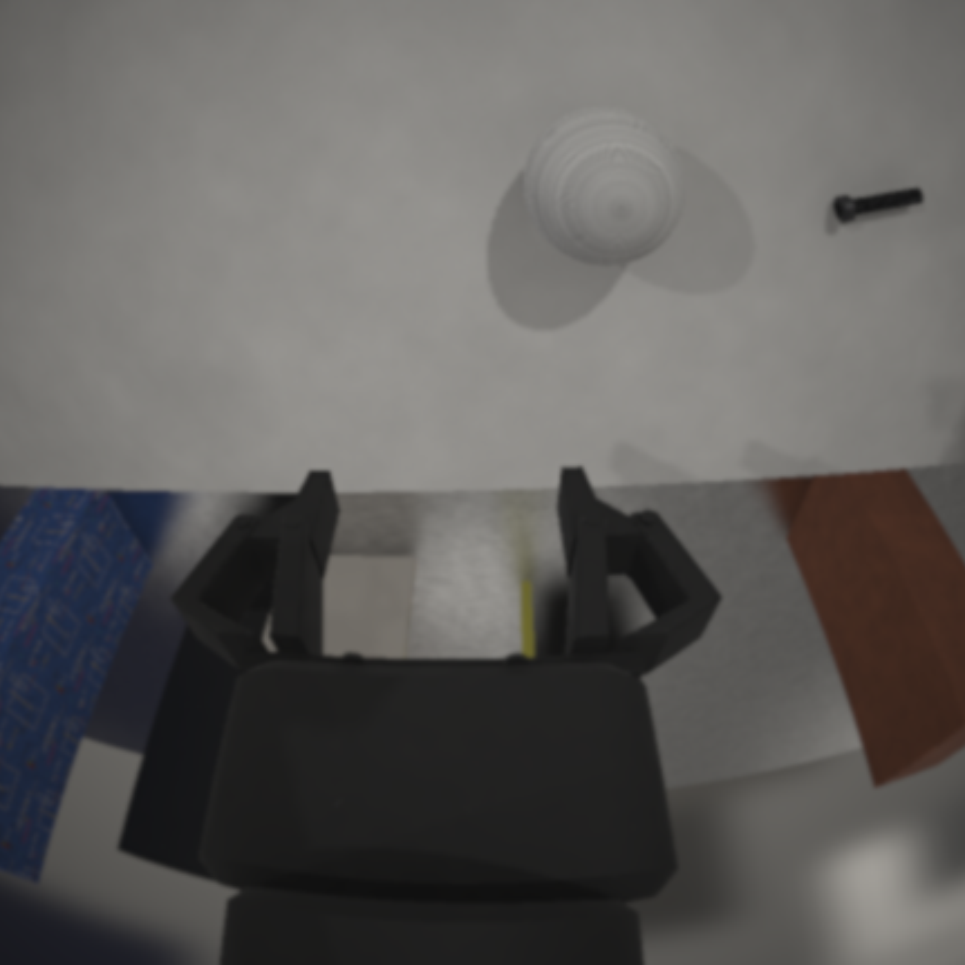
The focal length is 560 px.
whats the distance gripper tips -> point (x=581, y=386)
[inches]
4.8 in
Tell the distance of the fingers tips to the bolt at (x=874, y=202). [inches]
8.5 in
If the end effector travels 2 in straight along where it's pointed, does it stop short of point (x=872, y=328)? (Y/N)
Y
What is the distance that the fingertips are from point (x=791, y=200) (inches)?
7.4 in
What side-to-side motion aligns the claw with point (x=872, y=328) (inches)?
8.4 in to the right
